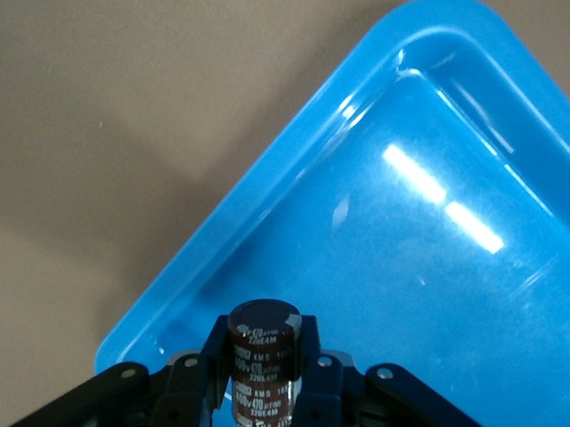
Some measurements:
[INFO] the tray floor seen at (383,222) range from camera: 18.3 cm
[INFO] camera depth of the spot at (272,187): 14.9 cm
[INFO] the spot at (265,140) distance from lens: 17.4 cm
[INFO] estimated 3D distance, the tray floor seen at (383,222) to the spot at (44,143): 18.0 cm
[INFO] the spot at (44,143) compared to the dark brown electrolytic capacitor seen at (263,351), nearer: The dark brown electrolytic capacitor seen at (263,351)
